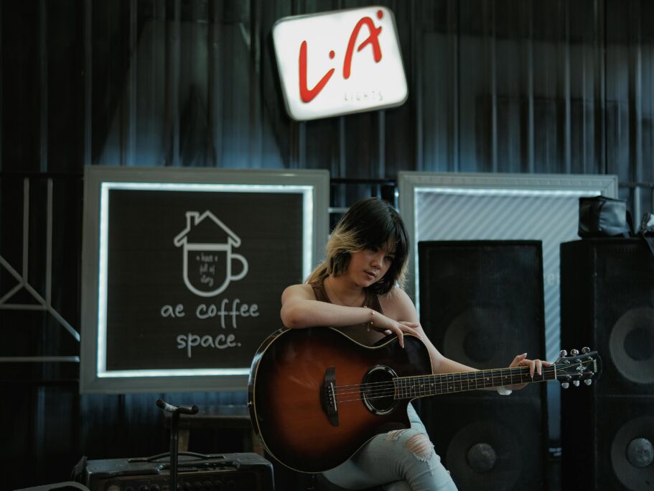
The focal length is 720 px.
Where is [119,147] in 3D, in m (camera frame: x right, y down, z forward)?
(-0.90, -0.43, 3.17)

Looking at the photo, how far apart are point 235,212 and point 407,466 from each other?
168 centimetres

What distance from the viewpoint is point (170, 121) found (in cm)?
321

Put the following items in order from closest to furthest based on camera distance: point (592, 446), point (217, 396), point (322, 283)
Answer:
point (322, 283), point (592, 446), point (217, 396)

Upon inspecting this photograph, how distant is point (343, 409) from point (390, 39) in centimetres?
202

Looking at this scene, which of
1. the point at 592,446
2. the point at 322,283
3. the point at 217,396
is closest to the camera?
the point at 322,283

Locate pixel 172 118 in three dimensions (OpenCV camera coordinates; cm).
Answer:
(-68, -56, 321)

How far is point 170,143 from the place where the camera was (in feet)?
10.5

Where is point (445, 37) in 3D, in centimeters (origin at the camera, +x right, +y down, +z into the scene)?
(57, -99, 345)

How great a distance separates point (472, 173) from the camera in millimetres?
3278

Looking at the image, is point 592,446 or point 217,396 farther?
point 217,396

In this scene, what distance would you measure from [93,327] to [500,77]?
86.2 inches

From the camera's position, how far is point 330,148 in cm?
334

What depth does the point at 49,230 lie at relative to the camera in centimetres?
309

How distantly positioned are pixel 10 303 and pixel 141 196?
2.32 feet

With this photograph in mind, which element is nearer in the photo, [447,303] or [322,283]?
[322,283]

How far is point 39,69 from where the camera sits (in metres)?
3.13

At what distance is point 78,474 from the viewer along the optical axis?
7.95ft

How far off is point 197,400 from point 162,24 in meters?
1.67

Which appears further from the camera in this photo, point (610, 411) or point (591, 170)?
point (591, 170)

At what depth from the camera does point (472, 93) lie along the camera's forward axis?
346 cm

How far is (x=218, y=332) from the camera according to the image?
3.11m

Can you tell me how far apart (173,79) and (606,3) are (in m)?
2.16
